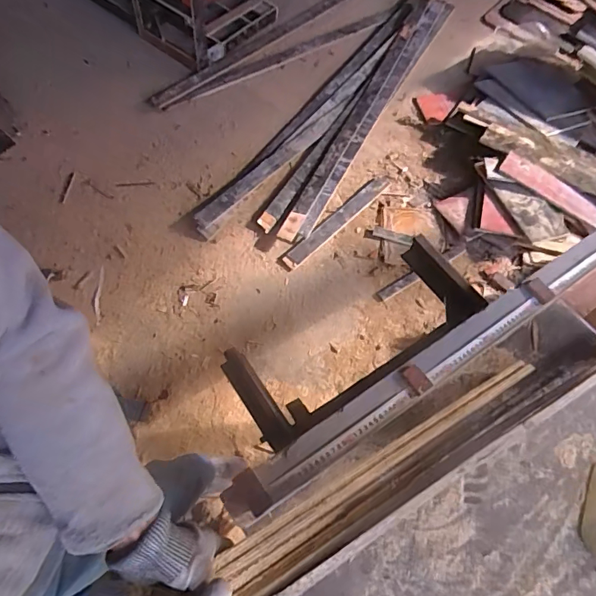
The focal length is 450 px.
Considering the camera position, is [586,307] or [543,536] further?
[586,307]

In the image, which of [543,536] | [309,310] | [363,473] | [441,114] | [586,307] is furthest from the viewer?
[441,114]

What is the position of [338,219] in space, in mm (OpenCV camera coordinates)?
(164, -315, 1813)

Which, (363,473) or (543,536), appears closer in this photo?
(363,473)

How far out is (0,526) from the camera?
1.380ft

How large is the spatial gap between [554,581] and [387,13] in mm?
2452

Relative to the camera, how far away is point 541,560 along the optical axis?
65.7 centimetres

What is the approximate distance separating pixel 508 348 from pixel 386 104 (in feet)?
5.329

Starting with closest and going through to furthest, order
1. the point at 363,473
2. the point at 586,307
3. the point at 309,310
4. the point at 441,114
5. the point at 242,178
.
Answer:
the point at 363,473
the point at 586,307
the point at 309,310
the point at 242,178
the point at 441,114

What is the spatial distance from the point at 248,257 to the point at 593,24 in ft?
5.803

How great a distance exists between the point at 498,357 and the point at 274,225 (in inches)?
44.44

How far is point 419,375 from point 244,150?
146.4cm

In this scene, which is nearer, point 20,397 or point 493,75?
point 20,397

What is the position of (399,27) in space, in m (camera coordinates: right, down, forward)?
(0.500, -1.334, 2.219)

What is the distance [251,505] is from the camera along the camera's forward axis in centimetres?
61.4

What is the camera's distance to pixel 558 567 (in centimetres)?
65.3

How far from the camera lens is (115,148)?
1825 mm

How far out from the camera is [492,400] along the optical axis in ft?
2.299

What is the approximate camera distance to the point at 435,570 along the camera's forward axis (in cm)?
64.4

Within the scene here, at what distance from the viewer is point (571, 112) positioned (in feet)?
6.738

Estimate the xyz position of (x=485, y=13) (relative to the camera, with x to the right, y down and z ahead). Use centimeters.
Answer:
(96.9, -147.4, 232.8)

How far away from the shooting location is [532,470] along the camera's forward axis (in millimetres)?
719

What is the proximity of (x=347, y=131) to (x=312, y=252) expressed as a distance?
61.8cm
